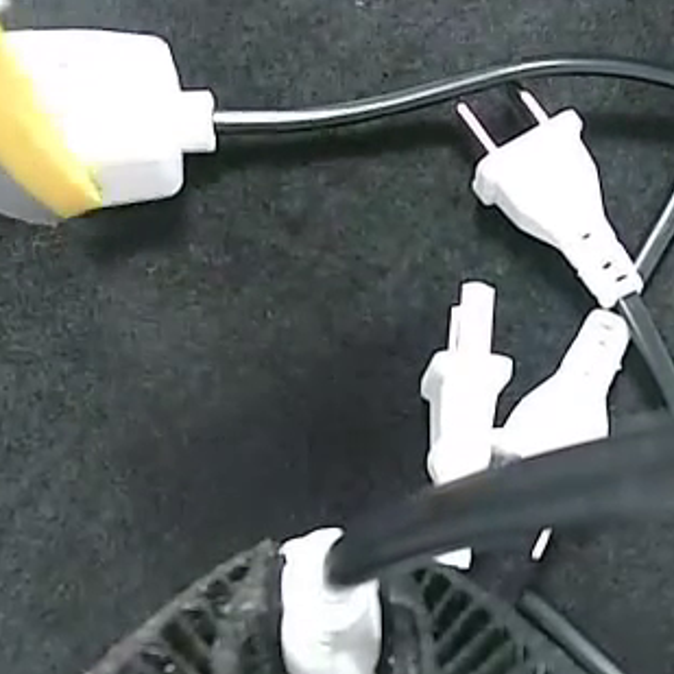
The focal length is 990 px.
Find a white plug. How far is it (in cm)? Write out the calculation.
Location: (467, 376)
Endpoints: (423, 374), (499, 393)
Apparent size = √((499 - 423)² + (393 - 374)²) = 78 px
Real size ≈ 1.5 cm
Depth = focal length · real size / apparent size = 990 · 1.5 / 78 = 19.0 cm
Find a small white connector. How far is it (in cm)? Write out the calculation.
Location: (332, 624)
Endpoints: (282, 630), (380, 630)
Apparent size = 380 - 282 = 98 px
Real size ≈ 1.2 cm
Depth = focal length · real size / apparent size = 990 · 1.2 / 98 = 12.1 cm
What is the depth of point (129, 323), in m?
0.20
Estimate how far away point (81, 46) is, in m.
0.20
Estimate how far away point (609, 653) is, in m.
0.19
